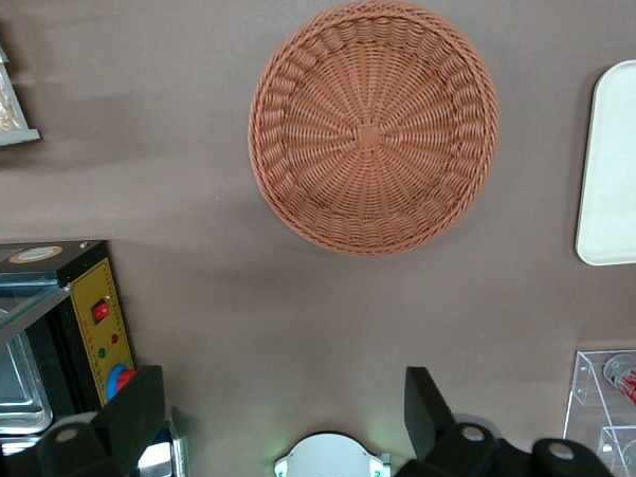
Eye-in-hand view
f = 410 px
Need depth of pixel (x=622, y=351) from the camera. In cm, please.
62.6 cm

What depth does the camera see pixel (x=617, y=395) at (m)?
0.637 m

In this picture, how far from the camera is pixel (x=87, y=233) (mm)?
592 mm

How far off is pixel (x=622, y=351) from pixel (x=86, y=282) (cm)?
78.5 cm

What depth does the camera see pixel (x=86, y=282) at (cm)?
53.2 cm

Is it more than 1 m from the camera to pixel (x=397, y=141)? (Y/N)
N

